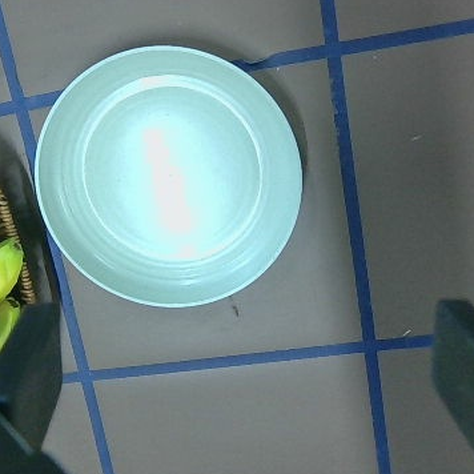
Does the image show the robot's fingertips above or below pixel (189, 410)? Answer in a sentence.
In the image, the robot's fingertips are above pixel (189, 410).

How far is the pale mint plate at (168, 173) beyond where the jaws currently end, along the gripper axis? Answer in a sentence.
To be level with the pale mint plate, the gripper must still advance 12.2in.

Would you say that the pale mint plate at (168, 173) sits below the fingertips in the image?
No.

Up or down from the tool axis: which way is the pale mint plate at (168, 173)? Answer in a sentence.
In the tool frame, the vertical direction toward the pale mint plate at (168, 173) is down.

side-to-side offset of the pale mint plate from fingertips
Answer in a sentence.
In the left-right direction, the pale mint plate is displaced from the claw by 1.7in left.

